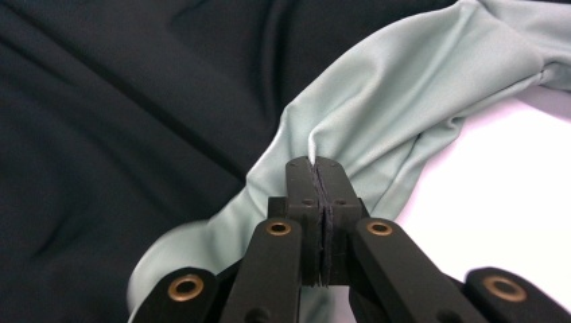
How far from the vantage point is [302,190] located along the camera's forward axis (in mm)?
85

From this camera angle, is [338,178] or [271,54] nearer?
[338,178]

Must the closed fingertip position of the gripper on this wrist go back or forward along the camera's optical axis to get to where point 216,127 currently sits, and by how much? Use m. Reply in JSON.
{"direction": "forward", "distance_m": 0.030}

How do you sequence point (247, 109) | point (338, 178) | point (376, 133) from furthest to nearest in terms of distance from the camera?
1. point (247, 109)
2. point (376, 133)
3. point (338, 178)

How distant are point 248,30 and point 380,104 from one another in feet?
0.282

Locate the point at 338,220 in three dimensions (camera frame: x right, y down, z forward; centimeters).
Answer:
(1.4, 1.6, 7.8)

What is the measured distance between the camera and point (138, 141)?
14.7cm

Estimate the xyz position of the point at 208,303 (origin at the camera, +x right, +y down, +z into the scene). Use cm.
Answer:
(-1.4, 2.5, 5.1)

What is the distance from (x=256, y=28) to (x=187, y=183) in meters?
0.090

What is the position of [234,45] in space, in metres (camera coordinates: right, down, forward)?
(-0.027, -0.063, 0.158)

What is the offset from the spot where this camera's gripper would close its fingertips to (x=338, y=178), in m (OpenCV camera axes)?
(0.008, -0.001, -0.022)

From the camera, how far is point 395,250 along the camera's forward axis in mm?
61

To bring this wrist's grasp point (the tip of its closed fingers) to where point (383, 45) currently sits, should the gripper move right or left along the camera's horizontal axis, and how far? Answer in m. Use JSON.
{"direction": "right", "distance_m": 0.030}

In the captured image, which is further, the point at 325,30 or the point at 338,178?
the point at 325,30

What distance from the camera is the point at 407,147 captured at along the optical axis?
0.400ft

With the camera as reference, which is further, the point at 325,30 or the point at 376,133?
the point at 325,30

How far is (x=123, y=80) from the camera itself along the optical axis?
158 millimetres

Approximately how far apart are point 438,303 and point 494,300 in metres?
0.011

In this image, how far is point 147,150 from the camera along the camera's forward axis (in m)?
0.146

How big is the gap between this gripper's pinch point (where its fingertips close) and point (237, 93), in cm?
6.4

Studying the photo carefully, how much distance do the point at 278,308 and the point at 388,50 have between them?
0.104m

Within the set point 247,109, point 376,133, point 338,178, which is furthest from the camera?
point 247,109

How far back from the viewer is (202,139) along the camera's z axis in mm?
143

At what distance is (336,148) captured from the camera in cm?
11.5

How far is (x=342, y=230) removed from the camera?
7.8 cm

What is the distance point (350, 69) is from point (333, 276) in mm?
80
